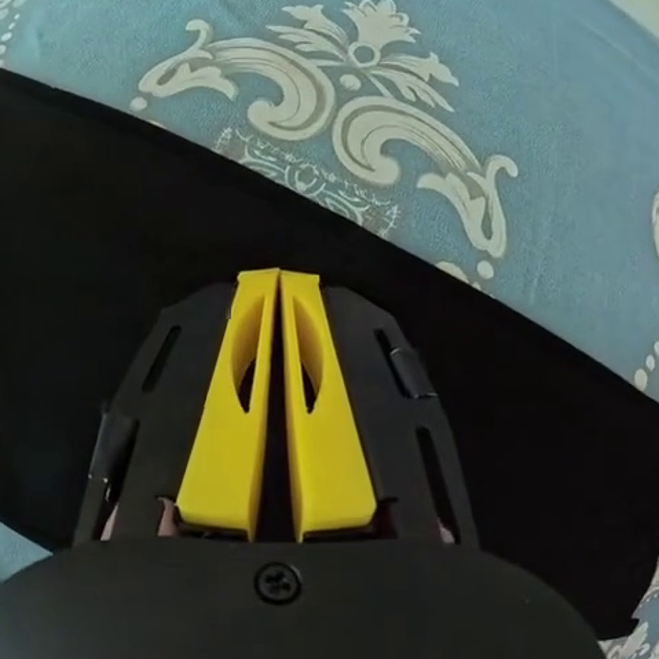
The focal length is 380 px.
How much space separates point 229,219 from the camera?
5.61 inches

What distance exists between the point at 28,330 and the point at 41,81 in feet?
0.433

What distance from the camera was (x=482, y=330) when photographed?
155 millimetres

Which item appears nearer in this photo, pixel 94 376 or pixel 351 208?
pixel 94 376

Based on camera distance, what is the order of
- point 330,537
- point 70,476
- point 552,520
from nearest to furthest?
point 330,537, point 70,476, point 552,520

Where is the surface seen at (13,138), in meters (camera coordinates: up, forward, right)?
(0.088, 0.128, -0.149)

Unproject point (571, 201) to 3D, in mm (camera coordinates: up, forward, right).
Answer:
(62, 173, 127)

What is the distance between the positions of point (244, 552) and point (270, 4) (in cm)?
23.3

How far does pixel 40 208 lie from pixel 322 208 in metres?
0.121

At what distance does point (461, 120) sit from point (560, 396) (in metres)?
0.137

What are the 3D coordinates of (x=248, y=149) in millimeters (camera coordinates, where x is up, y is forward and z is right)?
(76, 149, -33)

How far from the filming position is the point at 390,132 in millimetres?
160

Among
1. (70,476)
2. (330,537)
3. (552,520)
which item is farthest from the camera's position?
(552,520)

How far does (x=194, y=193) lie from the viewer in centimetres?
14.1

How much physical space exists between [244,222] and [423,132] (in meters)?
0.094

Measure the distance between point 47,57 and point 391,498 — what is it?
24.7cm

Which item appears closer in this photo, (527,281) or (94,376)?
(94,376)

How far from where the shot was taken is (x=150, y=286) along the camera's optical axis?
134mm

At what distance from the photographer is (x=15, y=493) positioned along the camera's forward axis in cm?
11.3

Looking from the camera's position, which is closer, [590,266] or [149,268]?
[149,268]

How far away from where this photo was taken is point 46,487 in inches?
4.56

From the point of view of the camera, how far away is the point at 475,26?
7.06 inches

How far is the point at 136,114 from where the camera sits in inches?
5.59
